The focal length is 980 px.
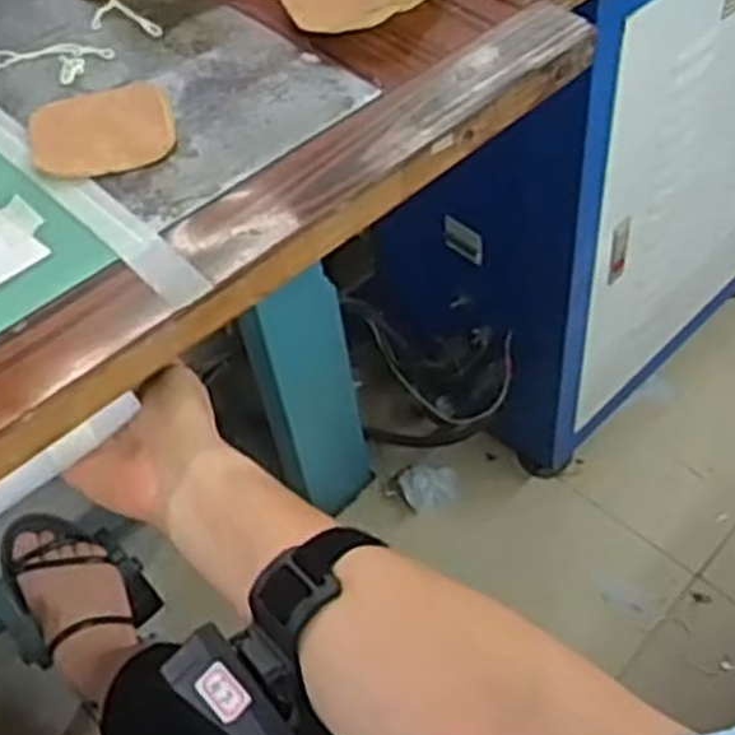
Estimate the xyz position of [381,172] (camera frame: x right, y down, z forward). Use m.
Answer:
(0.008, -0.113, 0.564)

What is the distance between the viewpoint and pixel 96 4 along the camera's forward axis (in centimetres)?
69.5

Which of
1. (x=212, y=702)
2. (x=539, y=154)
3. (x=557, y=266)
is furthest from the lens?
(x=557, y=266)

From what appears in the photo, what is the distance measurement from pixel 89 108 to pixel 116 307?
0.169 m

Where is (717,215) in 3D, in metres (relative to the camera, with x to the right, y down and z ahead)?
(0.458, -0.198, 1.253)

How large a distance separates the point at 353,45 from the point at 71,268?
0.245 metres

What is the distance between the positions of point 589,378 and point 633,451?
199mm

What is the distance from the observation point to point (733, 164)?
1.173 m

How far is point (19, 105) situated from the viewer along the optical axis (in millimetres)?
624

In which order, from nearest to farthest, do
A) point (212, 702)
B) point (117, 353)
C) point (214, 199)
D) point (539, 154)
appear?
point (212, 702) → point (117, 353) → point (214, 199) → point (539, 154)

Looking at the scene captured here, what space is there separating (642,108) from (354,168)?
51.9cm

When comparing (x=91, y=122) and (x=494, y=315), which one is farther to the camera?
(x=494, y=315)

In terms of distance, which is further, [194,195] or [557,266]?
[557,266]

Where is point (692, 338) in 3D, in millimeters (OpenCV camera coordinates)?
(496, -44, 1476)

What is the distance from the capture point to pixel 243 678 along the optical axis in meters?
0.442

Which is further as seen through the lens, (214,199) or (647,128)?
(647,128)

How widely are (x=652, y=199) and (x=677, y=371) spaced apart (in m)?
0.475

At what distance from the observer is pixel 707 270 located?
131.3 cm

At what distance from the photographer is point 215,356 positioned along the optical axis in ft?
3.815

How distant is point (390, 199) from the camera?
1.911 ft

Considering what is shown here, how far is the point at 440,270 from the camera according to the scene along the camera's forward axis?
114.9 centimetres

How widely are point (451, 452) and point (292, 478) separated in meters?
0.249

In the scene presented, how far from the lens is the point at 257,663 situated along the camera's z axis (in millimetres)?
447
